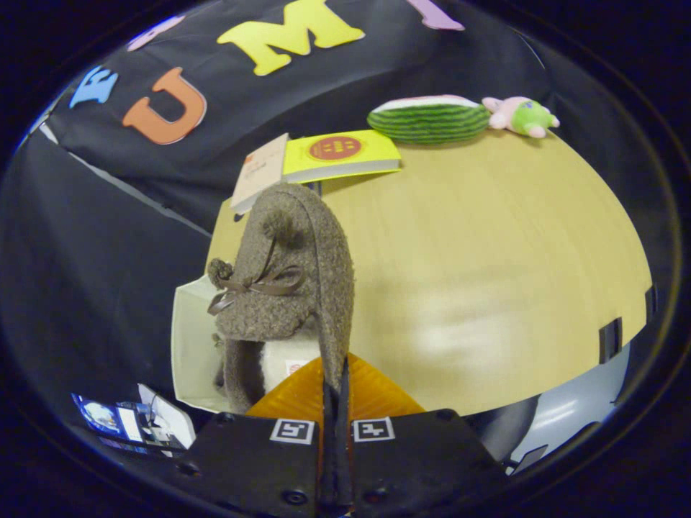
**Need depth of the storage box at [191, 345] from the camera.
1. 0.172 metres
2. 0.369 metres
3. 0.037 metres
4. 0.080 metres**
2

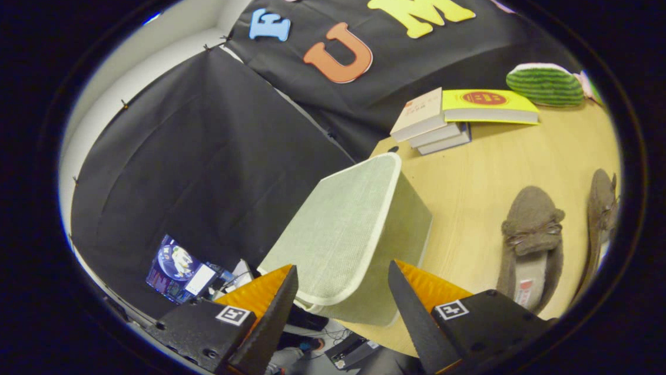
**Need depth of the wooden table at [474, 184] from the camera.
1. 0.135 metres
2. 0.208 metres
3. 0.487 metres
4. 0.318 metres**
4

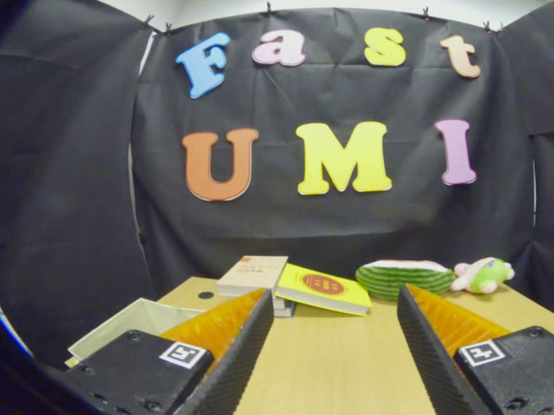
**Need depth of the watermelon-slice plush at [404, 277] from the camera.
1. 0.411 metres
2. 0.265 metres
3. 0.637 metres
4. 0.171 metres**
3

